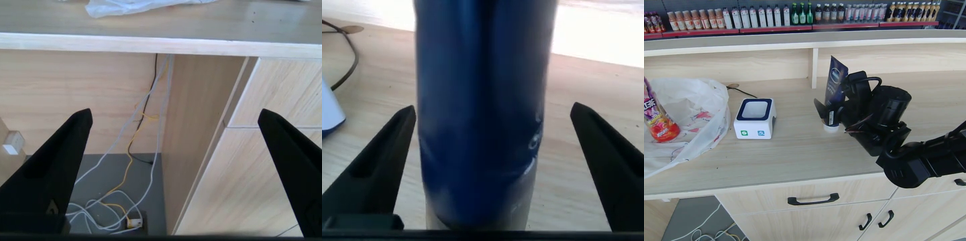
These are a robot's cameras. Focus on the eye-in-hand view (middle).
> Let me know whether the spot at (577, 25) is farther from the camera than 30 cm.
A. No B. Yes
B
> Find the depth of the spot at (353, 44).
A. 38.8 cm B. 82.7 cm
A
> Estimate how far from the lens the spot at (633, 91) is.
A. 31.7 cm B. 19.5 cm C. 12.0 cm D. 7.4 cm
A
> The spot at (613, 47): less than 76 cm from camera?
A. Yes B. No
A
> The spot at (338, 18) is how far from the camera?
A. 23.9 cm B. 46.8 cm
B
